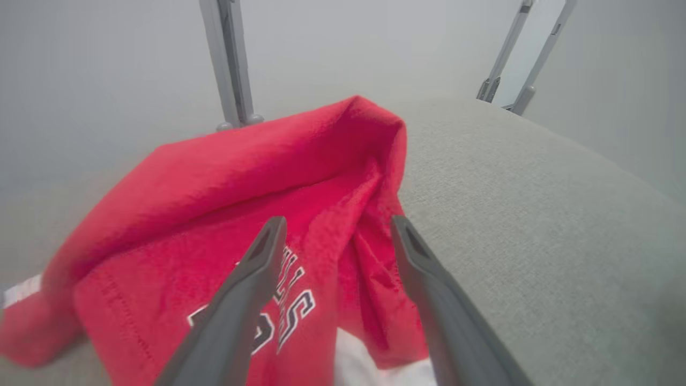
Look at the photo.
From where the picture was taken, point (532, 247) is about 9.2 inches away.
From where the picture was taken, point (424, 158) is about 13.0 inches away.
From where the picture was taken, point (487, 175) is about 12.6 inches away.
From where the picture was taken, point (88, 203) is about 8.8 inches away.
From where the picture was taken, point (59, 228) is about 7.8 inches away.
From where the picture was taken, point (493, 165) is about 13.4 inches away.
